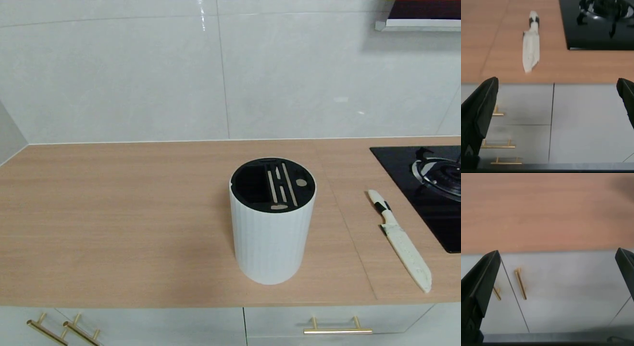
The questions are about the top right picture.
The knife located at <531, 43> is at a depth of 39.1 centimeters.
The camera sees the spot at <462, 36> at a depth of 42.4 centimeters.
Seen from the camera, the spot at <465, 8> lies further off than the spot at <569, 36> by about 10.9 centimeters.
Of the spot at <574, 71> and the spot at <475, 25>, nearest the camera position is the spot at <574, 71>.
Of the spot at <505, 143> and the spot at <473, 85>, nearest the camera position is the spot at <473, 85>.
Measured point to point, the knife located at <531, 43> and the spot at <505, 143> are 48.0 centimeters apart.
